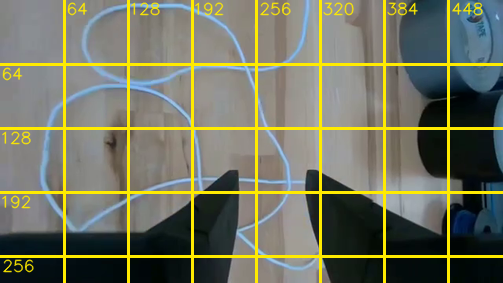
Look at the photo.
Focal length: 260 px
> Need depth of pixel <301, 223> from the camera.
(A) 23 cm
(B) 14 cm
(A) 23 cm
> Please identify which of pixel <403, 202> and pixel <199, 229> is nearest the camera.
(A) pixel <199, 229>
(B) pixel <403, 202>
(A) pixel <199, 229>
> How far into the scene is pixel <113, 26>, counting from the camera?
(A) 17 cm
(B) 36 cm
(A) 17 cm
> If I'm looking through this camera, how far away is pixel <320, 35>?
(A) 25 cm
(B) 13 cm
(A) 25 cm
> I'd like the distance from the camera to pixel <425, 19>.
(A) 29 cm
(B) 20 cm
(A) 29 cm
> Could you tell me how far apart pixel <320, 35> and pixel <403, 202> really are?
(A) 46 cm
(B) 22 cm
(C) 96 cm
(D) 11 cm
(B) 22 cm
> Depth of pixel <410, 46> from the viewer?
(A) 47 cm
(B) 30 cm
(B) 30 cm
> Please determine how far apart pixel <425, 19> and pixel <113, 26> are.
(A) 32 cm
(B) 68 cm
(A) 32 cm
